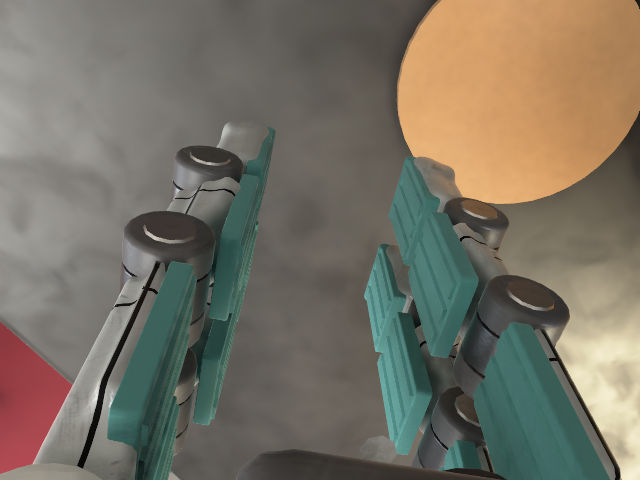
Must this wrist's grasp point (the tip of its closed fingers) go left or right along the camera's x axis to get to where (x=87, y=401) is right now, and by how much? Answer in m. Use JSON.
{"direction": "left", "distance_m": 0.028}

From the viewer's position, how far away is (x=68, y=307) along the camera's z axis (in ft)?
0.863

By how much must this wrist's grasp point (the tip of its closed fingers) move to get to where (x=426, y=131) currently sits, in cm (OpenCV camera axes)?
(3.9, -4.4, 6.7)

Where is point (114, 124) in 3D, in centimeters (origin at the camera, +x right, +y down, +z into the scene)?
(-7.8, -4.4, 22.1)

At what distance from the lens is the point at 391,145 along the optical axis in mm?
225

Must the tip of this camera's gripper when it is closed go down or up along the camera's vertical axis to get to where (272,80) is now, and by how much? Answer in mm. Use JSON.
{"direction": "up", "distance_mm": 62}

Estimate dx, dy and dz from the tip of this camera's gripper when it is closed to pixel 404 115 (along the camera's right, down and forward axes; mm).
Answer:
(30, -49, 64)

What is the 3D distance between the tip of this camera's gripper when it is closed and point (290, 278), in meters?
0.107

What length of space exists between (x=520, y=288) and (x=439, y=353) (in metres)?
0.021

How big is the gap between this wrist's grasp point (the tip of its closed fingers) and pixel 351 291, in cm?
11.1

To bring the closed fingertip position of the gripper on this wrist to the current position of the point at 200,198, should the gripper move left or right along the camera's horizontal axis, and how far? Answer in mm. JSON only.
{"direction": "left", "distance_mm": 24}

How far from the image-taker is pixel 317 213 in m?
0.239

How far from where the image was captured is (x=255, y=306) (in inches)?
10.33

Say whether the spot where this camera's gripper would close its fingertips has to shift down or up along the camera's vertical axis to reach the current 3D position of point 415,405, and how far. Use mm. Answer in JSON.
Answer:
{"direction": "down", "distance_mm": 31}

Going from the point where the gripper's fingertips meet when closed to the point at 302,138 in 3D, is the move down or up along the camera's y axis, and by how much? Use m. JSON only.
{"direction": "up", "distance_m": 0.042}

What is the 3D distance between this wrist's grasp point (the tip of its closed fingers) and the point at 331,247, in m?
0.097

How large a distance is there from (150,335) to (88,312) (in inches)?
8.24

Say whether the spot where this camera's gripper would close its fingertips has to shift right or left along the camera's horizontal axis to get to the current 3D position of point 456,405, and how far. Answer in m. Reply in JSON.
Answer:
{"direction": "right", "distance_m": 0.026}

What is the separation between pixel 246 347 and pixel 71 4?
160mm

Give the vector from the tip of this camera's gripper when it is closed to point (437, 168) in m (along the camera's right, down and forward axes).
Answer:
(0.029, -0.022, 0.000)
